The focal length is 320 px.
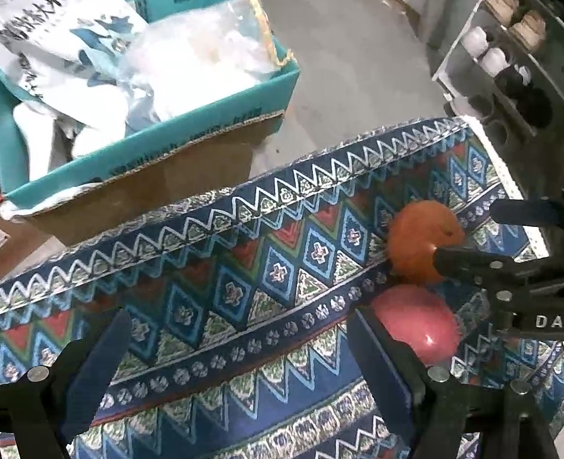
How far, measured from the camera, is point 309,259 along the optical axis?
0.777ft

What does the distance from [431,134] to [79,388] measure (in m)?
0.336

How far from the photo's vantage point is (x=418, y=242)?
8.48 inches

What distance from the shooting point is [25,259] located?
0.493 metres

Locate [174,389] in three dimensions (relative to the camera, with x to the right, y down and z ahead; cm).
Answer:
(-7.0, 11.1, 18.8)

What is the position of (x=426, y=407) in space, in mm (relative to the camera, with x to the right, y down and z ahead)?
(40, 46, 68)

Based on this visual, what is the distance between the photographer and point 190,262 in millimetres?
204

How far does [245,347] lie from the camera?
211 mm

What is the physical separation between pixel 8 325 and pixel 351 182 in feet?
0.945

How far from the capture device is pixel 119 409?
0.563 ft

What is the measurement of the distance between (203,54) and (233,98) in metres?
0.070

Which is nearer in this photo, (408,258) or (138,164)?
(408,258)

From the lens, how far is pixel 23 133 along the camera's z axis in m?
0.270

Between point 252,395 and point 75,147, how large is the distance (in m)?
0.313

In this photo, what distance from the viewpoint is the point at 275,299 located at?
0.224 metres

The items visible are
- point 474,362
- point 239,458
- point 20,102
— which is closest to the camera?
point 239,458

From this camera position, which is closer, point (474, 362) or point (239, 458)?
point (239, 458)
